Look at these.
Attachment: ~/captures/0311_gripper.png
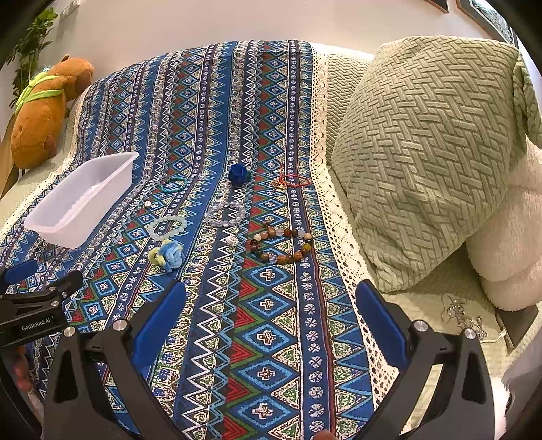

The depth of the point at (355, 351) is 14.8 cm.
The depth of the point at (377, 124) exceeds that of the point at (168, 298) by 13.3 cm.
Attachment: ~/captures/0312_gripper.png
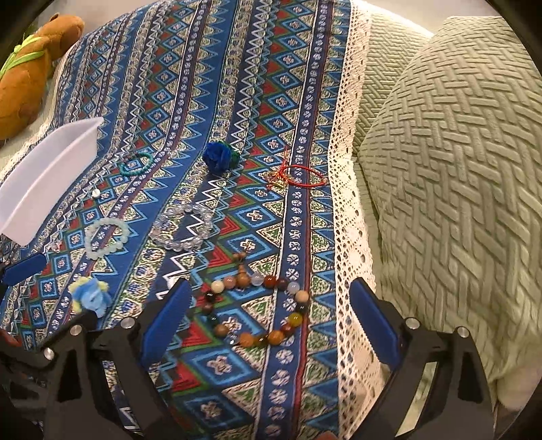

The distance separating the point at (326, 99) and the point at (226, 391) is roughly 36.5 cm.
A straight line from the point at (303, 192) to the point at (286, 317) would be 14.8 cm long.
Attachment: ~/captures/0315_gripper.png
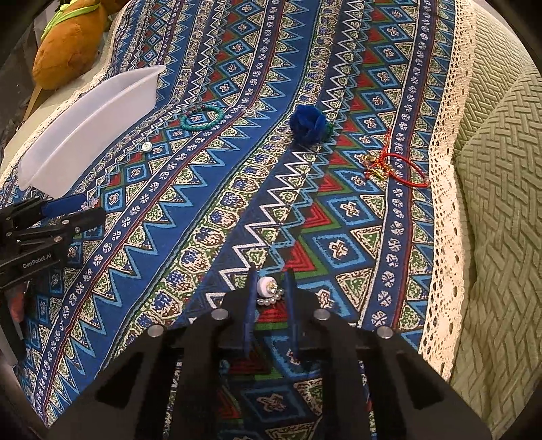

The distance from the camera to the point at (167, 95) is 27.3 cm.
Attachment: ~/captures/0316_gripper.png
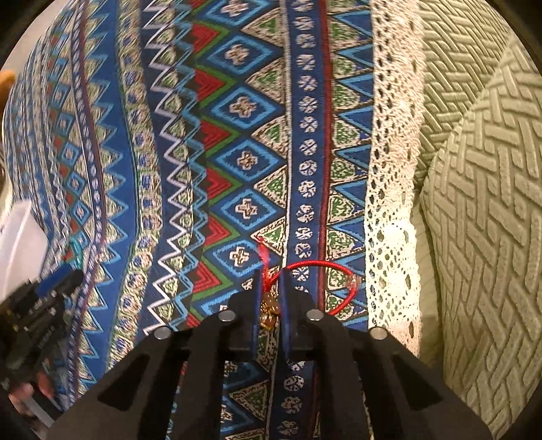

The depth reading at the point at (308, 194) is 13.2 cm.
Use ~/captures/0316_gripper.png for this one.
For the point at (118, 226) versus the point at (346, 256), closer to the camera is the point at (346, 256).
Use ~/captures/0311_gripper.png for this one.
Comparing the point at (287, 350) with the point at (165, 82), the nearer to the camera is the point at (287, 350).
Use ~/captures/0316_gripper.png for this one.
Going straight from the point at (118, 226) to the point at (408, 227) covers 23.7 cm.
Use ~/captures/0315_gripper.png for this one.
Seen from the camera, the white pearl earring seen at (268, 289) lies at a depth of 11.4 cm.
